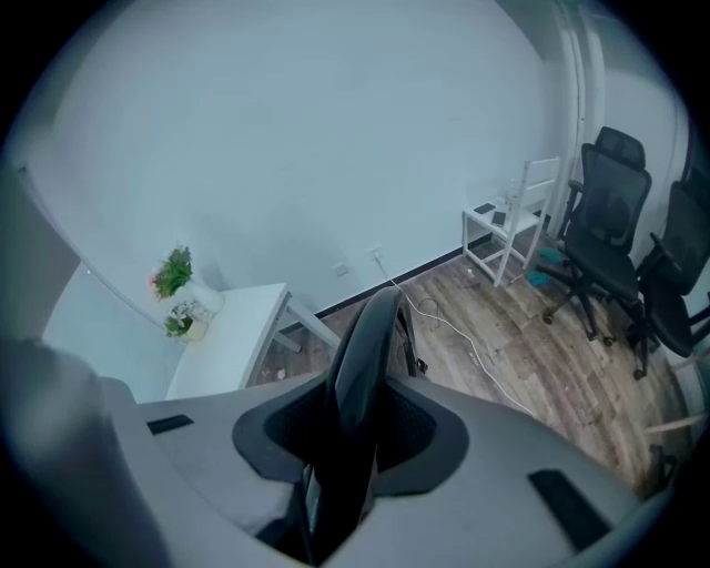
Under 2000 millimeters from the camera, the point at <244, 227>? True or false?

True.

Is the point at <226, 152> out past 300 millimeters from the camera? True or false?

True.

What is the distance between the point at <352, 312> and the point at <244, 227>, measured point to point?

Approx. 962 millimeters.

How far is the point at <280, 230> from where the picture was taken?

Approx. 849 millimeters.

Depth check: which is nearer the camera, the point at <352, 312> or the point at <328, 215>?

The point at <328, 215>.

